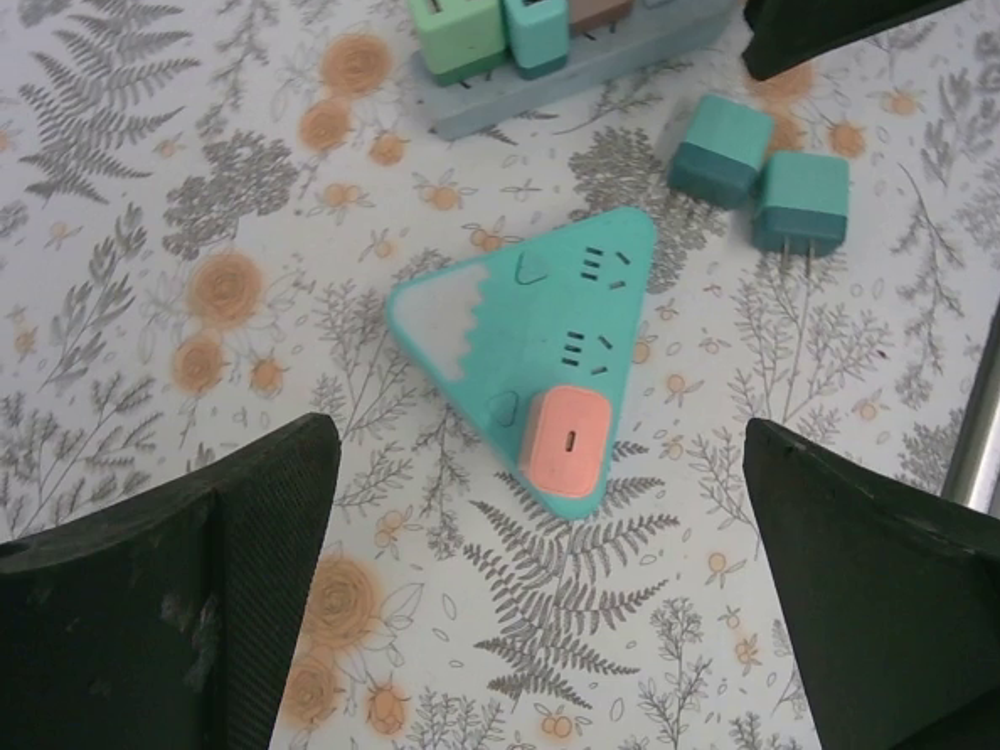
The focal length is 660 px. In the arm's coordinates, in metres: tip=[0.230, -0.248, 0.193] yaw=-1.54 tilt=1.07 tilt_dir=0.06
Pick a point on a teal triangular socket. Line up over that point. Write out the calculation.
Teal triangular socket: at (536, 316)
Going straight down, the gripper lands at: (554, 451)
Gap right in the picture ≈ -0.010 m
Gap up in the picture ≈ 0.064 m
Picture right, in the arm's axes = (cos(yaw), sin(yaw)) = (cos(-1.54), sin(-1.54)) = (0.031, -1.000)
Picture up, in the arm's axes = (-sin(yaw), cos(yaw)) = (1.000, 0.031)
Move = gap right · picture right + gap up · picture up = -0.010 · (0.031, -1.000) + 0.064 · (1.000, 0.031) = (0.064, 0.012) m
Goal = tip + move = (0.230, -0.248) + (0.064, 0.012) = (0.294, -0.236) m
Length of the move = √(0.064² + 0.012²) = 0.065 m
Already lined up (within 0.02 m)? 0.065 ≥ 0.02, so no
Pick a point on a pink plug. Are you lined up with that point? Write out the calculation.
Pink plug: at (569, 420)
Going straight down, the gripper lands at: (554, 451)
Gap right in the picture ≈ 0.005 m
Gap up in the picture ≈ 0.013 m
Picture right, in the arm's axes = (cos(yaw), sin(yaw)) = (cos(-1.54), sin(-1.54)) = (0.031, -1.000)
Picture up, in the arm's axes = (-sin(yaw), cos(yaw)) = (1.000, 0.031)
Move = gap right · picture right + gap up · picture up = 0.005 · (0.031, -1.000) + 0.013 · (1.000, 0.031) = (0.013, -0.005) m
Goal = tip + move = (0.230, -0.248) + (0.013, -0.005) = (0.243, -0.253) m
Length of the move = √(0.013² + (-0.005)²) = 0.014 m
Lined up (within 0.02 m)? 0.014 < 0.02, so yes
